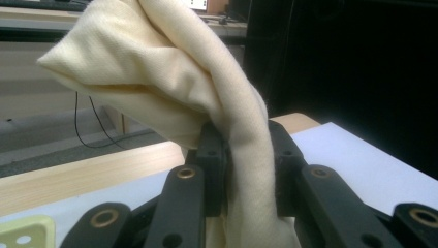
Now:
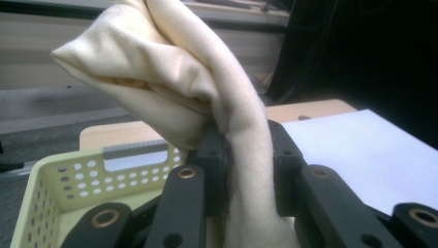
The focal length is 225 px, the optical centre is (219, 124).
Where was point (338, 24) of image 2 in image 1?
[297, 31]
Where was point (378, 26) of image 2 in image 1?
[336, 31]
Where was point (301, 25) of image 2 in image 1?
[259, 35]
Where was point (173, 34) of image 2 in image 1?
moved
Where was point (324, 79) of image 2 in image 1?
[291, 88]
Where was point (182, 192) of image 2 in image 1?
on the gripper
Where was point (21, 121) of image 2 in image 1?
out of view
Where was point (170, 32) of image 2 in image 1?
moved
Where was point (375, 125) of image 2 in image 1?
[341, 141]
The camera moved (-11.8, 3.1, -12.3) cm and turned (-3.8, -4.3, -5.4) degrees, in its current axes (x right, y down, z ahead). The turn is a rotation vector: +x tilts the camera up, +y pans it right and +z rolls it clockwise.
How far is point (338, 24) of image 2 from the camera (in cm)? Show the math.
In image 1: (297, 31)
Lens distortion: small
Without the rotation = (297, 31) rotated by (3.8, 4.3, 5.4) degrees = (329, 19)
Parallax in x = 329 - 338 = -9 px, too small to triangulate
Depth ≈ 137.8 cm
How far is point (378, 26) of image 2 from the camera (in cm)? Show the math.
In image 1: (336, 31)
Lens distortion: small
Without the rotation = (336, 31) rotated by (3.8, 4.3, 5.4) degrees = (372, 22)
Parallax in x = 372 - 378 = -6 px, too small to triangulate
Depth ≈ 121.2 cm
